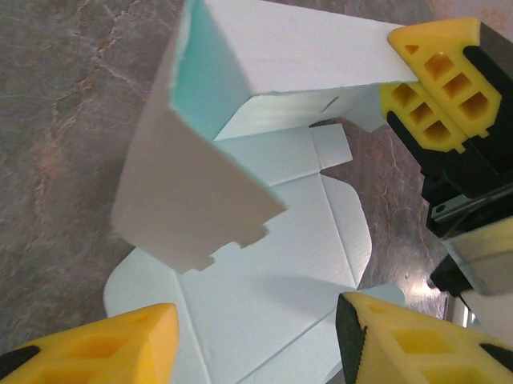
fingertip distance (the paper box located at (264, 264)) = 11.8cm
